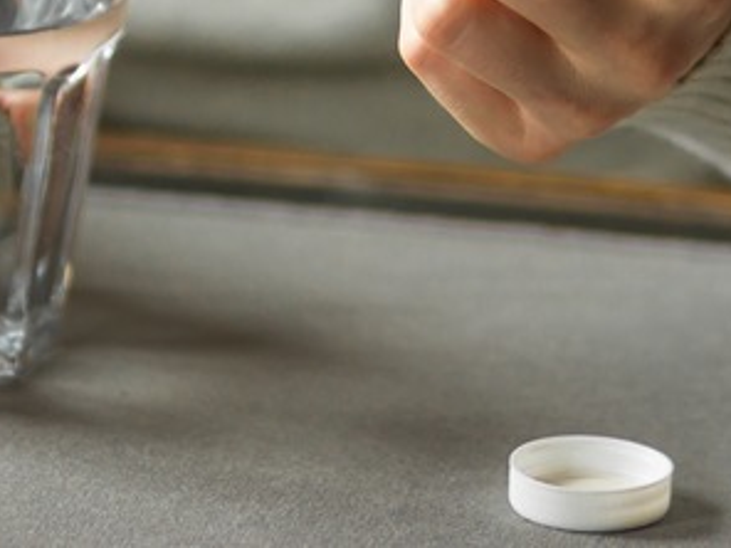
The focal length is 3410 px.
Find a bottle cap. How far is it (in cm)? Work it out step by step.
Pixel: (588, 482)
Edges: (509, 480), (668, 487)
Size in pixels = sqrt((668 - 509)^2 + (487 - 480)^2) = 159 px
True size ≈ 3.5 cm
Distance from the camera = focal length * true size / size in pixels = 3410 * 3.5 / 159 = 75.1 cm
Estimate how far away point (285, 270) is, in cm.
87.8
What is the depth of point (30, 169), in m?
0.806
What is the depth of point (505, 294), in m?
0.866
